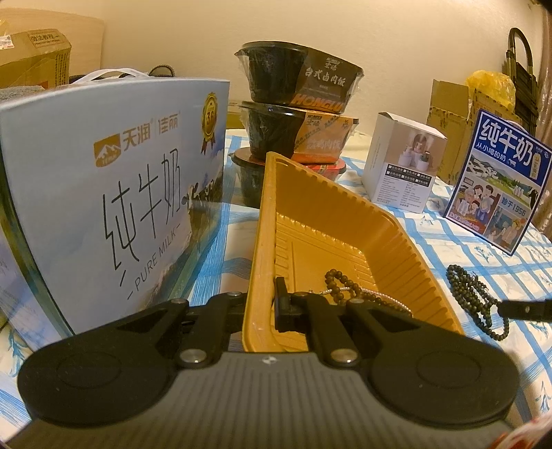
(1) Roughly how far is the spot at (281, 102) from the spot at (300, 22) in the actual scene (centimetres)? Answer in JSON.
Solution: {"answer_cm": 98.8}
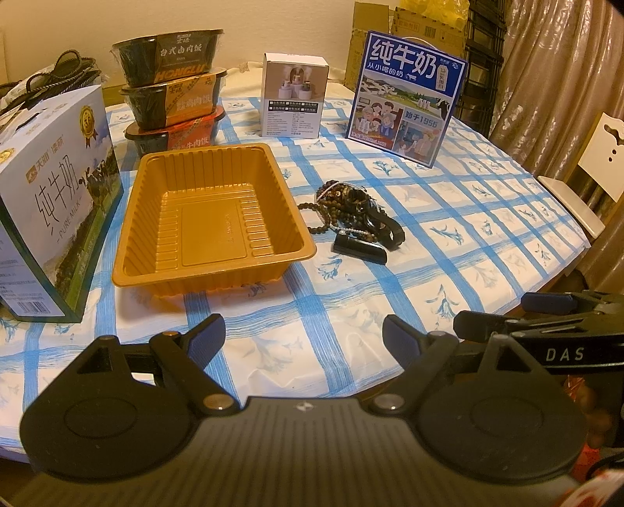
(2) Roughly how far is the spot at (185, 123) from the spot at (133, 219) in the actual scene (centimetres)? Answer in JSON.
Solution: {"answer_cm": 25.1}
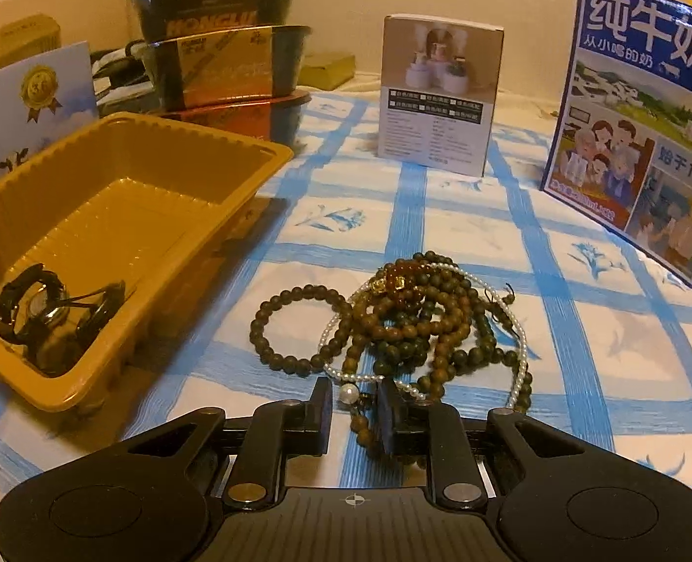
(3) Roughly how far is the spot at (176, 79) from the spot at (268, 324) in the actual scene (centimetres)? Answer in JSON.
Solution: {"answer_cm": 31.0}
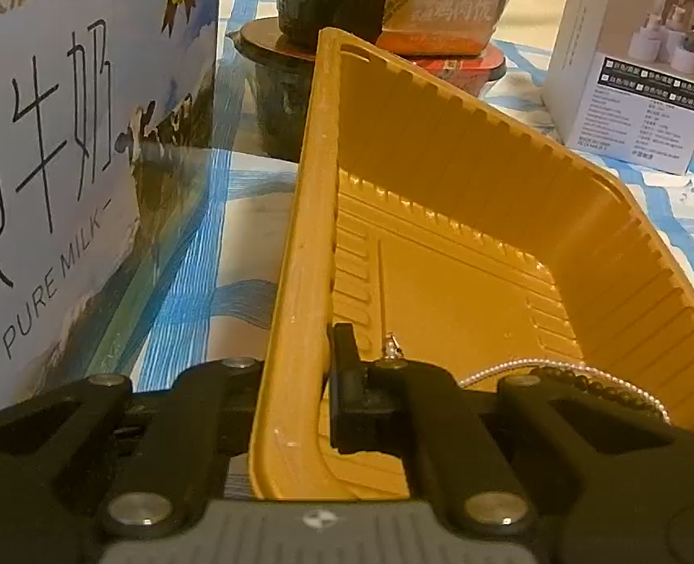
(4) Roughly how far is the spot at (408, 302) from the spot at (211, 418) in the actual scene (centimetres)? Answer in JSON.
Solution: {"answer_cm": 19.6}
